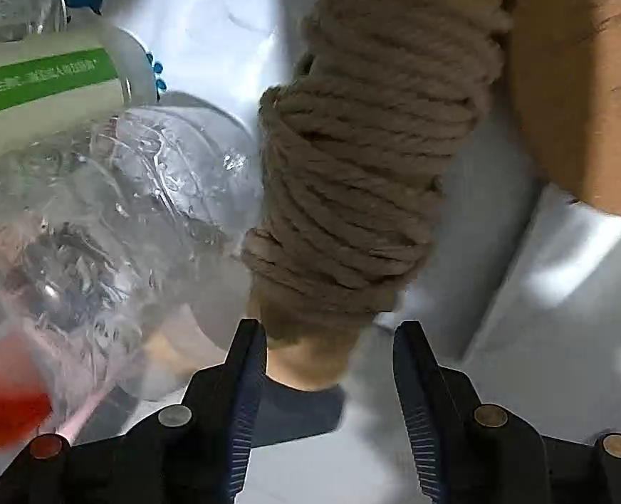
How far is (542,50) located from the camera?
0.088 meters

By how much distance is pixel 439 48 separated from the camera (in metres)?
0.086

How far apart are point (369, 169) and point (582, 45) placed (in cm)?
6.4

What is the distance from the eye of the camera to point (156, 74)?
0.144 metres

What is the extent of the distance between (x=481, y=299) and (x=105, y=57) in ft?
0.560

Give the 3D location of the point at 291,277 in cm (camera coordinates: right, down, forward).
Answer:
(-0.5, 0.7, 11.5)

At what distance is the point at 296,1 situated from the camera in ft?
0.383

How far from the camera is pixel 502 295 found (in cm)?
15.2

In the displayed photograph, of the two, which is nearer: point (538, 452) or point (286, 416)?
point (538, 452)

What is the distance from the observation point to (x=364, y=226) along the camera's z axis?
0.345 ft

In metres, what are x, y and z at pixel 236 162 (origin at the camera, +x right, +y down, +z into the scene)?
(-0.025, -0.030, 0.144)

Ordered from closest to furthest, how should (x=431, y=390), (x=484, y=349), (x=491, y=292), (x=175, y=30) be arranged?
(x=431, y=390), (x=175, y=30), (x=491, y=292), (x=484, y=349)

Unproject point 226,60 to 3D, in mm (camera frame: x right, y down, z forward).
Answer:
(-28, -61, 131)

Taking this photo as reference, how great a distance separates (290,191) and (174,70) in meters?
0.070

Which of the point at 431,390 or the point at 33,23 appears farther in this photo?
the point at 33,23

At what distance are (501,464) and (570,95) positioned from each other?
0.087m

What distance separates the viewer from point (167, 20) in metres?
0.129

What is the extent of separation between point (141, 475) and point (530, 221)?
0.132 m

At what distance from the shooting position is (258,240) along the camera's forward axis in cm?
11.8

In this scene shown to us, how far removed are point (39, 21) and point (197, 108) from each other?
9.4 centimetres

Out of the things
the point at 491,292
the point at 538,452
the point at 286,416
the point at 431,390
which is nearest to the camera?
the point at 538,452

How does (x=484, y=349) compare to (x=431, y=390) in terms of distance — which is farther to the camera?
(x=484, y=349)

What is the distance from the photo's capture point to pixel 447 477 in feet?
0.222
